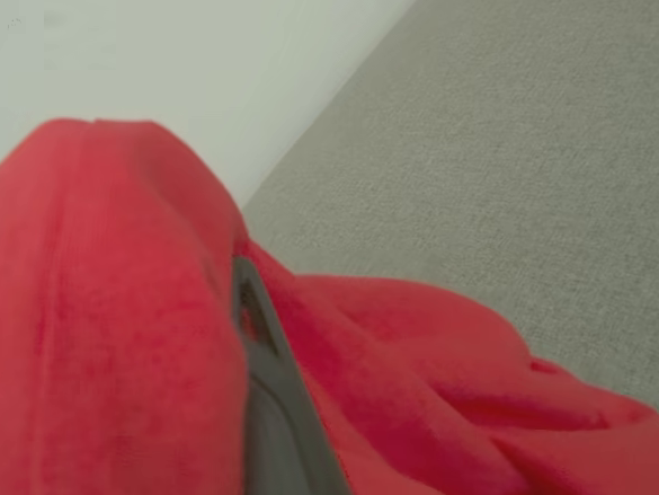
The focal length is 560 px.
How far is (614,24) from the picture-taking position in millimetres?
403

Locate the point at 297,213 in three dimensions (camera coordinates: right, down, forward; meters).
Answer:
(-0.025, -0.028, 0.460)

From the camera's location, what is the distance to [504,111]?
408 millimetres

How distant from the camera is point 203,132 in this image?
0.546 metres

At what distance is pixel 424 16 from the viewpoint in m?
0.542

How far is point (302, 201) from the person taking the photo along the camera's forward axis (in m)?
0.467

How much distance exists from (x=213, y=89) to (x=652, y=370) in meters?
0.424

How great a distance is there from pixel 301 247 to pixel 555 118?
18.1cm

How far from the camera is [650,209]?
0.312 m

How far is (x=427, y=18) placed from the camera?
535 millimetres

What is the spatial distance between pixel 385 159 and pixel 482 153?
7.4 centimetres

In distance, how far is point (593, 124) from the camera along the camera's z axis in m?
0.363

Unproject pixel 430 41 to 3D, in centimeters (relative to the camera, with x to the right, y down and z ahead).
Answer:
(8.4, -17.6, 51.0)

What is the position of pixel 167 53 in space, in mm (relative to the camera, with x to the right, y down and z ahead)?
(-146, -180, 495)

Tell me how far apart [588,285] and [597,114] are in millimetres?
119

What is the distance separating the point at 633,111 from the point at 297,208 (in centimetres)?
22.3

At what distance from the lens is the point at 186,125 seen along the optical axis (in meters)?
0.529

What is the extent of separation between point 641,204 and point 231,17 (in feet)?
1.248
